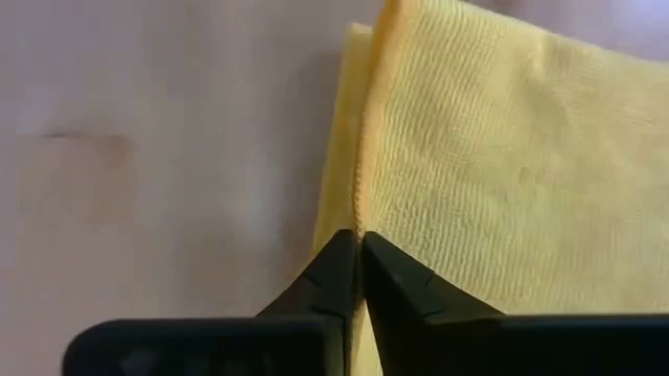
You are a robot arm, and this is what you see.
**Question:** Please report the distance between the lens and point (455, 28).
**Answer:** 12 centimeters

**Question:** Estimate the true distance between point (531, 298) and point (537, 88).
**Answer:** 8 centimeters

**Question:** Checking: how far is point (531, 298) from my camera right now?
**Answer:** 13 centimeters

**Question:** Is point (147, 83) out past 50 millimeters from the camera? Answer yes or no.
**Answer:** yes

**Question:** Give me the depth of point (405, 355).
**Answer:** 7 centimeters

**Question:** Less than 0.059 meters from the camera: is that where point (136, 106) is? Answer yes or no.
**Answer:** no

